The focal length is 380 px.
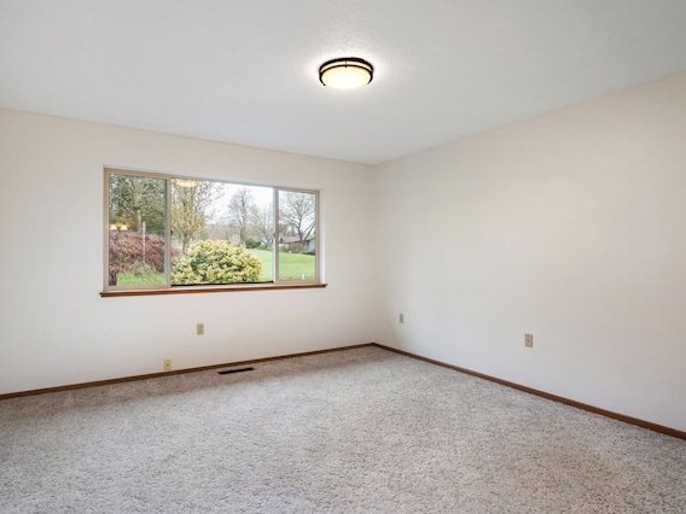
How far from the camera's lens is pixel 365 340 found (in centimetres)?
505

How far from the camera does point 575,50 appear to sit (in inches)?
89.6

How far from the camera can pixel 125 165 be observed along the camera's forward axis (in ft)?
11.3

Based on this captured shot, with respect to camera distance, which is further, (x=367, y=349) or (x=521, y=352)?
(x=367, y=349)

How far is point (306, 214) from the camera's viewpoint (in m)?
4.77

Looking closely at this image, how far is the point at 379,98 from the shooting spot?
2924 mm

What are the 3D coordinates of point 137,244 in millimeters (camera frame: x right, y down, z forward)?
(-2002, -122, 3621)

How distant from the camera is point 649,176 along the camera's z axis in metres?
2.70

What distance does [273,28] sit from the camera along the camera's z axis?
2.01 m

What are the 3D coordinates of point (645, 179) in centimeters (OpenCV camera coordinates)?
(207, -53, 272)

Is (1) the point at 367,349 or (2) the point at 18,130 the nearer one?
(2) the point at 18,130

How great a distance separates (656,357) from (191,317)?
12.5ft

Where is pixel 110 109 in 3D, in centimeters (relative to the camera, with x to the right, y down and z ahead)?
(-188, -120, 301)

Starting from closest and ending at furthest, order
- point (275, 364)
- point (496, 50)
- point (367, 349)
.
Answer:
1. point (496, 50)
2. point (275, 364)
3. point (367, 349)

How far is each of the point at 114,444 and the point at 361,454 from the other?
1508 millimetres

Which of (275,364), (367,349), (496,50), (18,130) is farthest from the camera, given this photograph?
(367,349)

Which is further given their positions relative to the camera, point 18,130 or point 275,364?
point 275,364

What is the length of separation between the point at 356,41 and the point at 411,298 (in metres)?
3.04

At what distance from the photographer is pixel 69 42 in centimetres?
208

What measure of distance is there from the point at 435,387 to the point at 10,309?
3.62 m

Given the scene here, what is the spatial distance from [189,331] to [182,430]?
1417 millimetres

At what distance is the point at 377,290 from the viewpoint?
5.07 metres

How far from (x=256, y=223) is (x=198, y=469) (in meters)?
2.84
